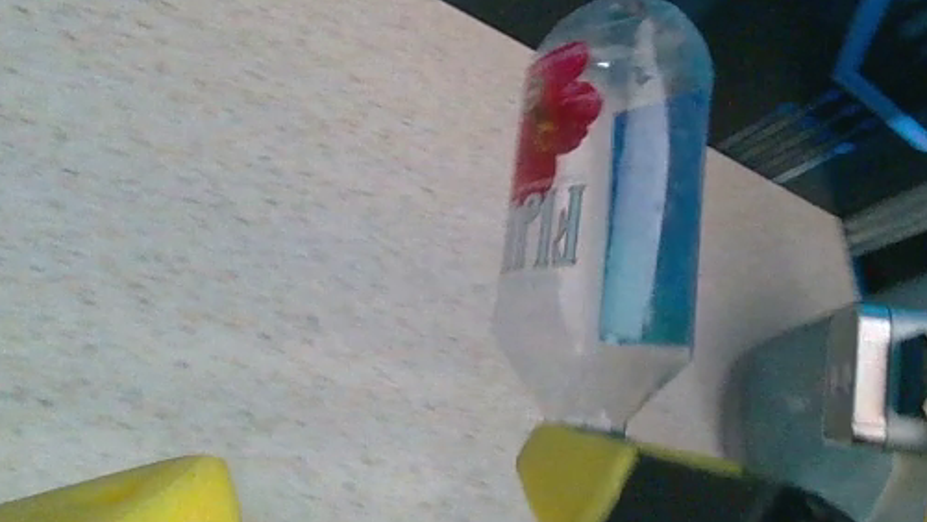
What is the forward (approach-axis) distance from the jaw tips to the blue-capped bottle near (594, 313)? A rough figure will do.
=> 11 centimetres from the fingertips.
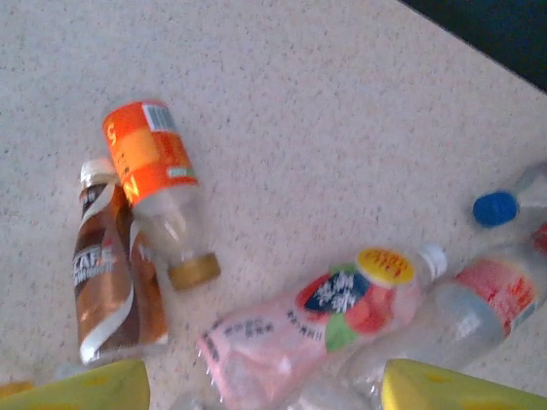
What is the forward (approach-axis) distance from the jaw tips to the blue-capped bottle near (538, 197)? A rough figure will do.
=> 25 centimetres from the fingertips.
